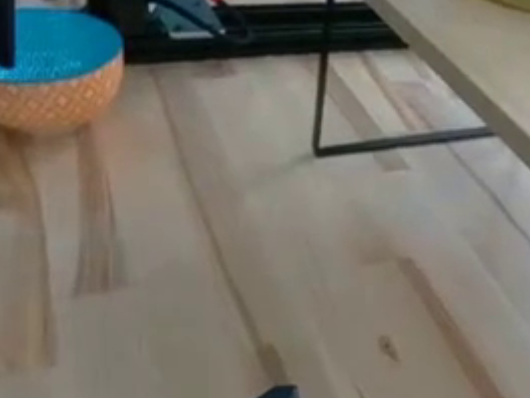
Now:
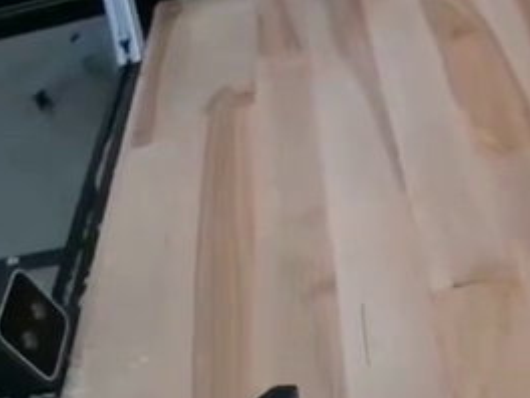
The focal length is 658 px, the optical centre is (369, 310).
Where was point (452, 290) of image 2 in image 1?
out of view
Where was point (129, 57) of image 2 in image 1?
out of view
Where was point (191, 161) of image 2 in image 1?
out of view
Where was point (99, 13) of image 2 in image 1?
out of view
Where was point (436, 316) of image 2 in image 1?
out of view
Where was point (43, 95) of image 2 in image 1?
out of view
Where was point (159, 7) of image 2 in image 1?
out of view
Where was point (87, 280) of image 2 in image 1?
out of view
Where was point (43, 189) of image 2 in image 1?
out of view
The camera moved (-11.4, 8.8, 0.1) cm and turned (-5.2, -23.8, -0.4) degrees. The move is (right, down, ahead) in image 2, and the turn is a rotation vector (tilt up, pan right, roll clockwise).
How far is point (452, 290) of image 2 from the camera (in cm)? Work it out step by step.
Match in image 1: out of view, so can't triangulate
Depth ~ 31.6 cm
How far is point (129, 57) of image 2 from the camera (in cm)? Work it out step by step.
Match in image 1: out of view, so can't triangulate
Depth ~ 53.3 cm
